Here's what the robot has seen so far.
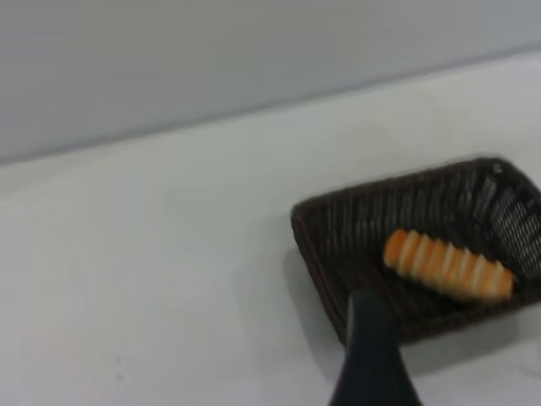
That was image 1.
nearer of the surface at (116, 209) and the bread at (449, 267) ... The bread at (449, 267)
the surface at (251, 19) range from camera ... 29.6 inches
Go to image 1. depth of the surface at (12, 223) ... 28.6 inches
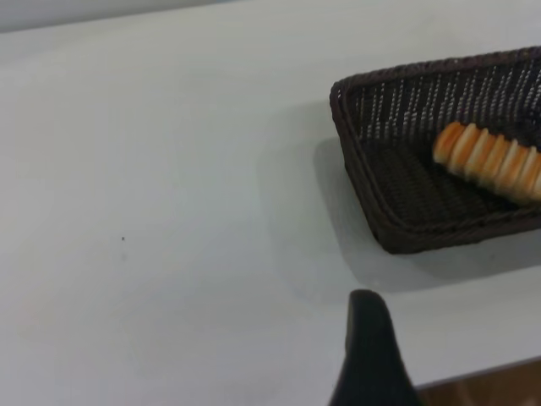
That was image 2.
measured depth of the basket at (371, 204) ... 17.3 inches
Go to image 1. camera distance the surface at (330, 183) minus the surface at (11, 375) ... 7.4 inches
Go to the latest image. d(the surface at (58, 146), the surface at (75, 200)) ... 3.3 inches
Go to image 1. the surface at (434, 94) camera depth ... 35.5 inches
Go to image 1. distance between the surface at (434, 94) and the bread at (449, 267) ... 16.0 inches
